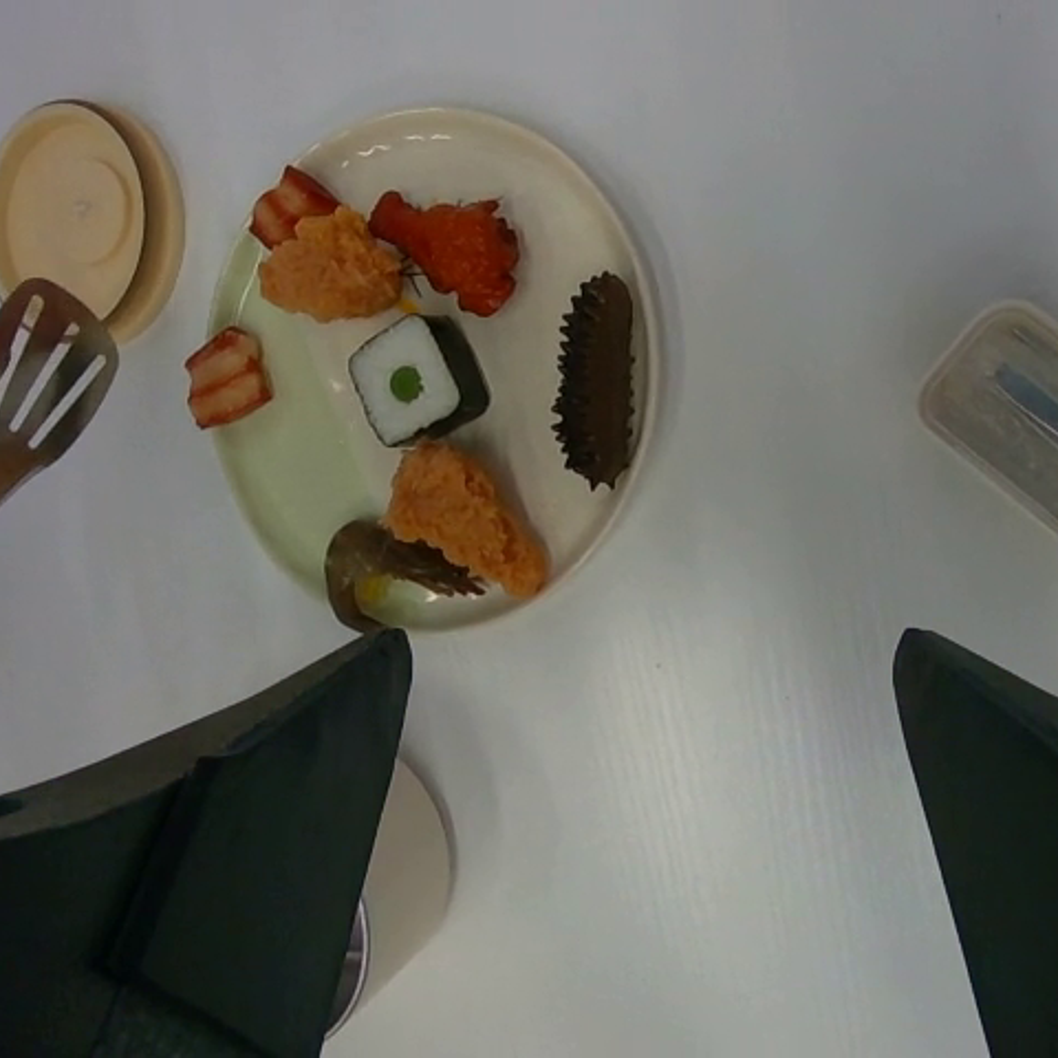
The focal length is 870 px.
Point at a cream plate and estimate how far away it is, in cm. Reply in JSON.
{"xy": [309, 468], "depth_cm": 37.3}
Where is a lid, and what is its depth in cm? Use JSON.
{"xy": [65, 203], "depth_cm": 40.1}
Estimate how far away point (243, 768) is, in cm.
9.2
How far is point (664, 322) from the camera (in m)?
0.32
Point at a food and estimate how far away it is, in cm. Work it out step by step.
Position in the image: (461, 247)
Edges: (422, 272), (488, 200)
Size in pixels = √((488 − 422)² + (272 − 200)²) = 98 px
Physical size ≈ 3.6 cm
Distance = focal length × physical size / size in pixels = 870 × 3.6 / 98 = 32.0 cm
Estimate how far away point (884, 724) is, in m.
0.31
